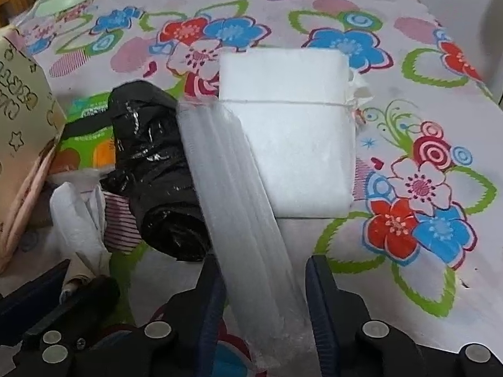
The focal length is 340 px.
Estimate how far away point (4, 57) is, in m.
0.156
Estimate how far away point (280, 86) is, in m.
0.163
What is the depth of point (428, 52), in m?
0.277
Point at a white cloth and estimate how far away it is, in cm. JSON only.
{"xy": [290, 98], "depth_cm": 16.2}
